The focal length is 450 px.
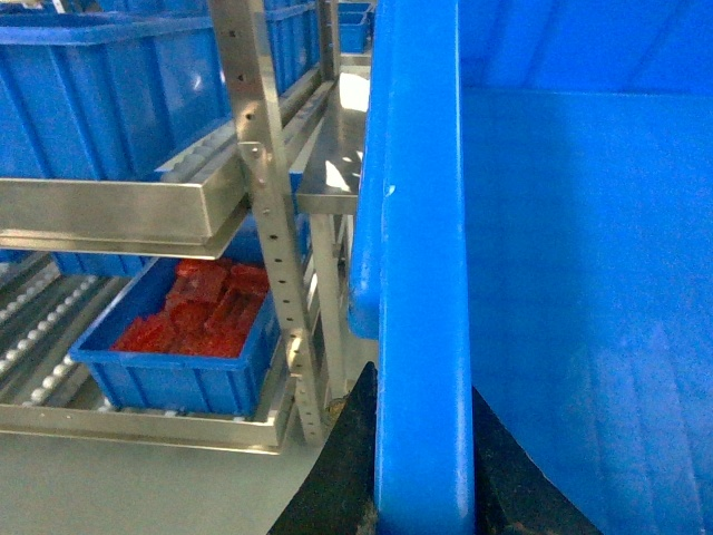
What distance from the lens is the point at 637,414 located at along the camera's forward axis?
0.222m

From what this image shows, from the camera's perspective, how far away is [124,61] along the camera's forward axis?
0.518 m

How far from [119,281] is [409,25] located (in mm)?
1418

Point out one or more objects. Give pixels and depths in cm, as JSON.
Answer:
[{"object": "blue box", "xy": [111, 99], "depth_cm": 51.0}]

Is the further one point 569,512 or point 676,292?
point 676,292

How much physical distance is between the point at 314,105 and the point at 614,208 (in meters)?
0.864

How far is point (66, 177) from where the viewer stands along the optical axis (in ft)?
1.806

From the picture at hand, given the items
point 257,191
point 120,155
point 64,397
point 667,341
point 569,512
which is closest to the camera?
point 569,512

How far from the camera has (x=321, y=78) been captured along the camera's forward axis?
119.2 centimetres

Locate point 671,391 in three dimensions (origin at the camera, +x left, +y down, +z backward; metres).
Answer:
(-0.155, 0.058, -0.227)

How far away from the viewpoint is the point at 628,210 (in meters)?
0.260

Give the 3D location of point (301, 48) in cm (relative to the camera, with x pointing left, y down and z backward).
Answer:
(15.4, -53.7, -104.4)

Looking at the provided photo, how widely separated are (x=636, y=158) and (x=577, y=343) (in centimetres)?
12.3

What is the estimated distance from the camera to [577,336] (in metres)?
0.235

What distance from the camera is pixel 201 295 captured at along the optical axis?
3.645 ft

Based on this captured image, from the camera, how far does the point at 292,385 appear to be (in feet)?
3.293

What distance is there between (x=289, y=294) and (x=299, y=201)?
0.581 ft

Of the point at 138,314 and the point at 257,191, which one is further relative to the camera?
the point at 138,314
